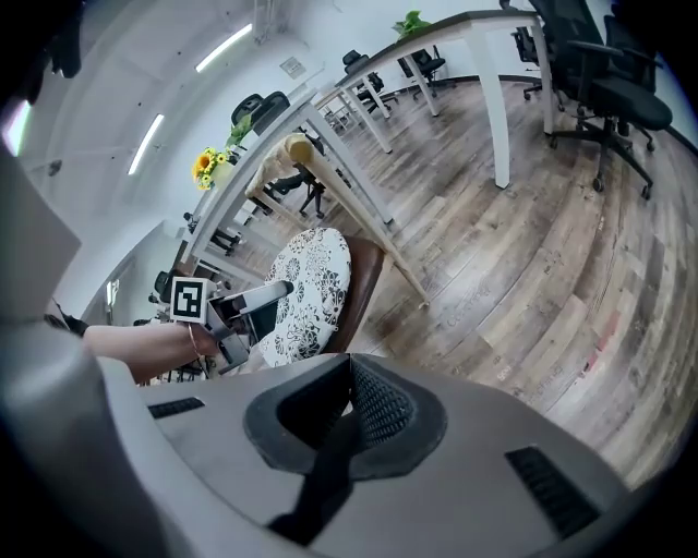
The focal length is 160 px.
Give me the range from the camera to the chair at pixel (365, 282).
14 inches.
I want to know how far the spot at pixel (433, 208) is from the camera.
33 inches.
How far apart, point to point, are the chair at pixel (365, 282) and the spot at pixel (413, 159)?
50 inches.
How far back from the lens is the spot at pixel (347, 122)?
109 inches.
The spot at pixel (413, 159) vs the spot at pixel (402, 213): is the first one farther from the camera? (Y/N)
Y.
